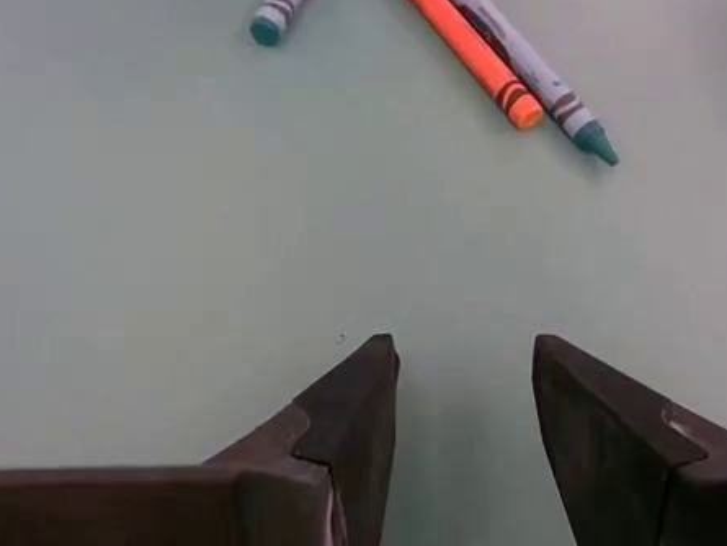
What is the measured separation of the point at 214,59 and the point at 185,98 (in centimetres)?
2.0

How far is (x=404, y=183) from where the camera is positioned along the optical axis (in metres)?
0.159

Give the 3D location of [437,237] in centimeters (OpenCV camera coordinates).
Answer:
(2.1, -1.0, 15.0)

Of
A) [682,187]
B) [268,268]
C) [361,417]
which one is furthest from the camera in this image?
[682,187]

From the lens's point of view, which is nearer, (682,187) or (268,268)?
(268,268)

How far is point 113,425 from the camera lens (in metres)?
0.117

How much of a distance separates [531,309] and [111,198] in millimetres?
116

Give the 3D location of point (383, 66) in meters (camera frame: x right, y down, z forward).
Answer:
(0.007, -0.071, 0.182)

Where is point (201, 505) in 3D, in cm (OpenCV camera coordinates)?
(-1.1, 1.6, 3.7)

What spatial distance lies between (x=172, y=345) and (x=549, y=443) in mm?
86

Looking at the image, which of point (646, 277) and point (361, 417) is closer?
point (361, 417)

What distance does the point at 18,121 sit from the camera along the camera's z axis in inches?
6.11

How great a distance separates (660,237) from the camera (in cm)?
15.8

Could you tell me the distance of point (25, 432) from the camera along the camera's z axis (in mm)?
115

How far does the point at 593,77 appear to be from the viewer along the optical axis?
183 millimetres

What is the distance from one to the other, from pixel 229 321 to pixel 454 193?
0.075 metres

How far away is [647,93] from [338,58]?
0.112 m

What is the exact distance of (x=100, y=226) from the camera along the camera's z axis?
141 mm

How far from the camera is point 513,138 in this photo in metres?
0.173

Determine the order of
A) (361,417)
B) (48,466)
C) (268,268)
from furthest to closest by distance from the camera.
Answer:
(268,268), (48,466), (361,417)

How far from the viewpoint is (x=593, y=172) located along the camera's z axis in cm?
16.9

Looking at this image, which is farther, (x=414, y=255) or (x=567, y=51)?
(x=567, y=51)
